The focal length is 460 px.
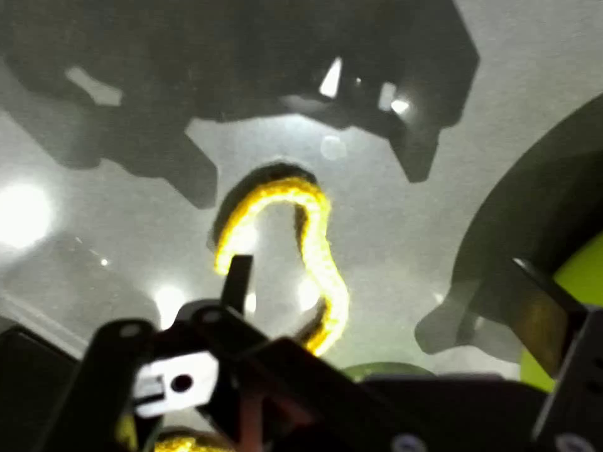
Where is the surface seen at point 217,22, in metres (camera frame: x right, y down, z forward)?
(-0.027, -0.066, 0.149)

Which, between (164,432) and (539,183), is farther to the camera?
(164,432)

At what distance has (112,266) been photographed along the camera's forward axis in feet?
0.644

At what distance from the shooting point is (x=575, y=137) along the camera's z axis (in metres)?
0.201

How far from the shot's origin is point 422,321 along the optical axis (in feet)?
0.831

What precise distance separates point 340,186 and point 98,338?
117 millimetres

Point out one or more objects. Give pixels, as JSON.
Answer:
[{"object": "cloth", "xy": [188, 443]}, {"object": "strand", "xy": [326, 270]}]

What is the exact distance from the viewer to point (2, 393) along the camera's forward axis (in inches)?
7.21

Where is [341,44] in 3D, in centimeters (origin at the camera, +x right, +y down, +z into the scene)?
(1.4, -6.3, 16.0)

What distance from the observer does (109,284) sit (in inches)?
7.94

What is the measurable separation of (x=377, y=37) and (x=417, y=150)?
0.050m

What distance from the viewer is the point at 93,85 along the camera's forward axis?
0.153 meters

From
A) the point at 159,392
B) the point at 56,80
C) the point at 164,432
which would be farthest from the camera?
the point at 164,432

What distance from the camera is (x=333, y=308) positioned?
227 mm

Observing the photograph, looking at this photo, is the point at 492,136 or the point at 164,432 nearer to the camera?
the point at 492,136

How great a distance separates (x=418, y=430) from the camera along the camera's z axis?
0.072 meters

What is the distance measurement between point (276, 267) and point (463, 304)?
0.359 ft

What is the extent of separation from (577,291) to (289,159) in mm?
133
